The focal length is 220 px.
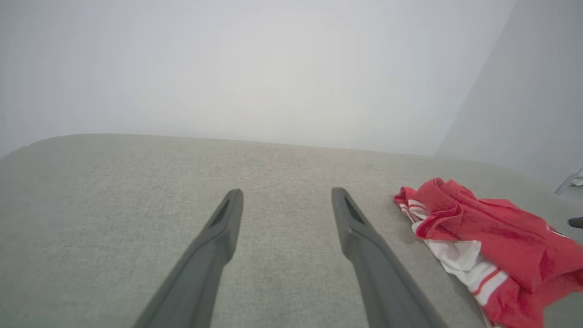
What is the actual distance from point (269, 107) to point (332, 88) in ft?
0.567

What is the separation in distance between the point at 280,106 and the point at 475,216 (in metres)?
0.463

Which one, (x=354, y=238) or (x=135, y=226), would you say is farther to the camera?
(x=135, y=226)

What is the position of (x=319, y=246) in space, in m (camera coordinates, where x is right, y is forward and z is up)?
(0.030, 0.221, -0.092)

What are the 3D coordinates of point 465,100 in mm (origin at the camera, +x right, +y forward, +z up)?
(544, 671, 166)

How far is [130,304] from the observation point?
16.0 centimetres

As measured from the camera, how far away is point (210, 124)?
577 mm

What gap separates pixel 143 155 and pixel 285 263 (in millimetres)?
275

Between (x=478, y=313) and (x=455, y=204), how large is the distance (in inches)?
3.88

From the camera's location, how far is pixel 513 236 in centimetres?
20.8

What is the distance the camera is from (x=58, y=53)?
45.0 cm

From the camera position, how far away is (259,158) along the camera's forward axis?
36.0 centimetres

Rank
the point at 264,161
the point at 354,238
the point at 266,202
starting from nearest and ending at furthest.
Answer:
1. the point at 354,238
2. the point at 266,202
3. the point at 264,161

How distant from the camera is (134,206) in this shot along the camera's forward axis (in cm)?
24.1

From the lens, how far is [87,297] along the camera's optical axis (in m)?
0.159

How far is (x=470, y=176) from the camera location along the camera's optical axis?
16.41 inches

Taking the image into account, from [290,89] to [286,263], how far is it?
0.451 m

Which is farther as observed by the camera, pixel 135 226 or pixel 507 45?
pixel 507 45

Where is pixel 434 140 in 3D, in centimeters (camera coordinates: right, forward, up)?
(48.1, 72.8, 4.4)

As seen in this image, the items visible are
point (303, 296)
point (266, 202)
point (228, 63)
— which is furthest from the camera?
point (228, 63)

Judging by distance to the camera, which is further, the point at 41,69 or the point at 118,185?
the point at 41,69

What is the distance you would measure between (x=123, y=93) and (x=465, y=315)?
2.270 ft

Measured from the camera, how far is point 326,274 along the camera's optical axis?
199 millimetres
